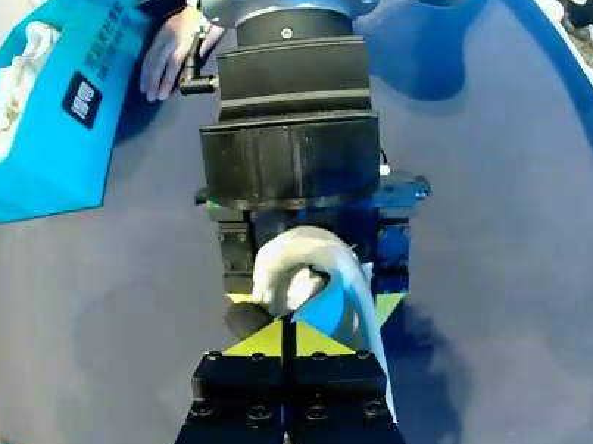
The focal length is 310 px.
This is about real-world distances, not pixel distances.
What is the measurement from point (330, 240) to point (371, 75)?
23.0 cm

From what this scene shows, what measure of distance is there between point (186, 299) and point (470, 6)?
1.649 ft

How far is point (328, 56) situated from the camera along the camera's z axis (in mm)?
111

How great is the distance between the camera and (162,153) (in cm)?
31.2

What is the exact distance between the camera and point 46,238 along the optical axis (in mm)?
316

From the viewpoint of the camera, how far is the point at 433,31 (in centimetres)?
30.0

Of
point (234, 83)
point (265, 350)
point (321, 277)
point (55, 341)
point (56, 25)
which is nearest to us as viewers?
point (265, 350)

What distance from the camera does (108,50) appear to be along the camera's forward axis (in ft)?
0.994

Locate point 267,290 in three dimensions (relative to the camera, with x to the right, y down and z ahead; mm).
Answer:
(-15, 34, 154)

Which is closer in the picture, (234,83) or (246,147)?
(246,147)

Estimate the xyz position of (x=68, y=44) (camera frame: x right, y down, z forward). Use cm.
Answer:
(-25.2, -19.1, 23.2)

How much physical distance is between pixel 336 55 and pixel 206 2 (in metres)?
0.067

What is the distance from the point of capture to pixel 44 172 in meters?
0.222

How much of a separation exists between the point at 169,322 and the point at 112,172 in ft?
0.626

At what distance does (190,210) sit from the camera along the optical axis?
28.7cm

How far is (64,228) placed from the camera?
0.313m

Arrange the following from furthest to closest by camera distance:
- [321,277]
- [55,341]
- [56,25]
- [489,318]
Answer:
1. [56,25]
2. [55,341]
3. [489,318]
4. [321,277]

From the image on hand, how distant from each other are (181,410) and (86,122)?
12.48 inches

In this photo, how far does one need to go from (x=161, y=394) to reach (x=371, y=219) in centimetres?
24.7

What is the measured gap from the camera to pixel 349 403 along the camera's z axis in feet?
0.244

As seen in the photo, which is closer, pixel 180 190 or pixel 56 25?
pixel 180 190

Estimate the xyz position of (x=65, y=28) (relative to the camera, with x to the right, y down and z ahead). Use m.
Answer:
(-0.255, -0.208, 0.221)

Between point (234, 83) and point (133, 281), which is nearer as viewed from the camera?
point (234, 83)
